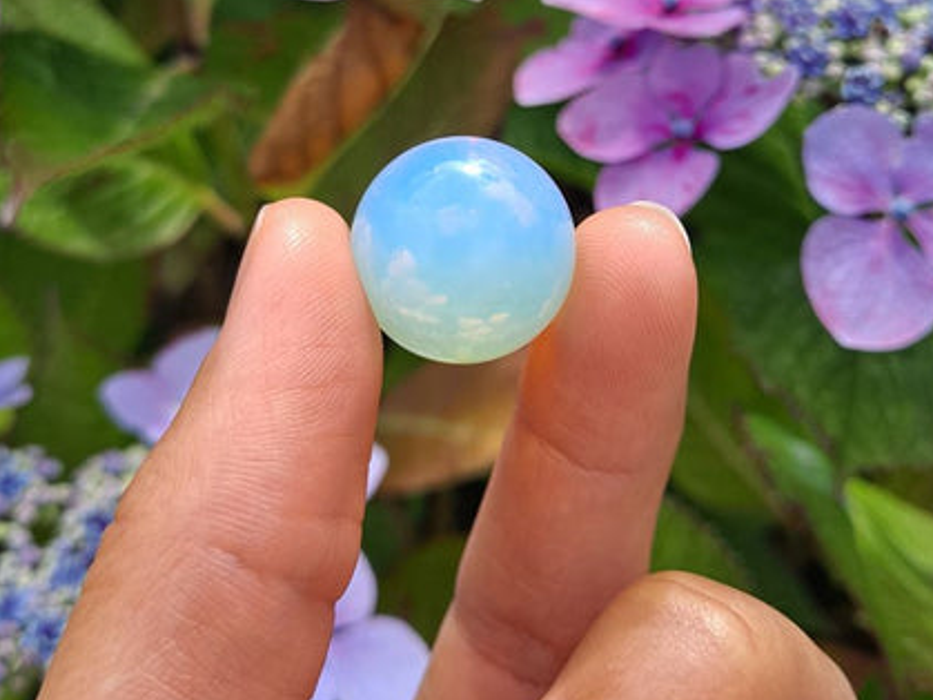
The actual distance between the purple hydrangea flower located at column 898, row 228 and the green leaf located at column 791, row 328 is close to 3cm.
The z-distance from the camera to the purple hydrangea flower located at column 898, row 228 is 35cm.
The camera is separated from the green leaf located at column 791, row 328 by 36cm.
